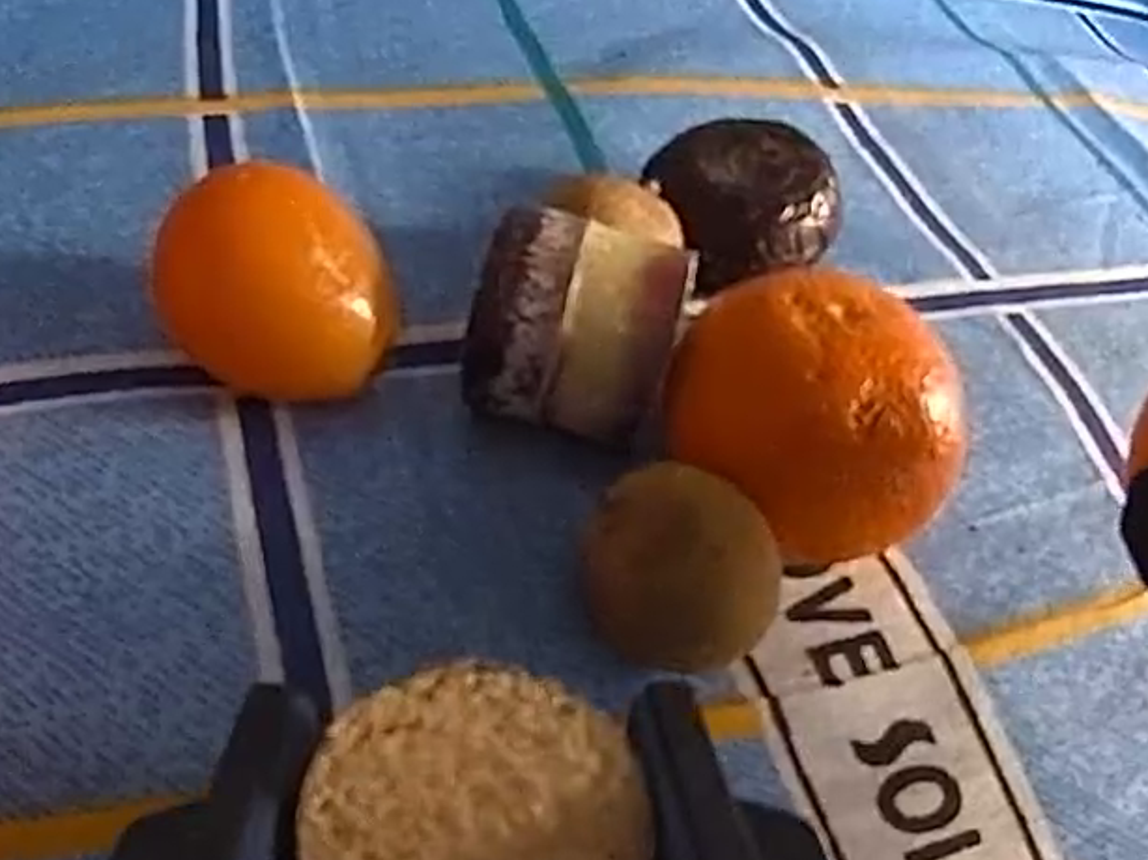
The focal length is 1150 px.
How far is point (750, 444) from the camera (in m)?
0.15
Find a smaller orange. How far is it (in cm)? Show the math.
Position in the image: (277, 281)
Edge pixels: (178, 193), (368, 383)
Apparent size = √((368 − 178)² + (383 − 193)²) = 269 px
Physical size ≈ 4.1 cm
Distance from the camera = focal length × physical size / apparent size = 1150 × 4.1 / 269 = 17.5 cm
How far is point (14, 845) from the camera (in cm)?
12.4
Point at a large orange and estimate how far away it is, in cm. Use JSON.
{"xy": [814, 412], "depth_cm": 15.1}
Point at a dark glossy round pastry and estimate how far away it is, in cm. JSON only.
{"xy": [743, 204], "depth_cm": 20.4}
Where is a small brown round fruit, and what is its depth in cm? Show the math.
Position in the image: (677, 563)
Edge pixels: (583, 563), (783, 574)
Apparent size = √((783 − 583)² + (574 − 563)²) = 200 px
Physical size ≈ 2.7 cm
Distance from the camera = focal length × physical size / apparent size = 1150 × 2.7 / 200 = 15.5 cm
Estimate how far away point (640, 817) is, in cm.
10.0
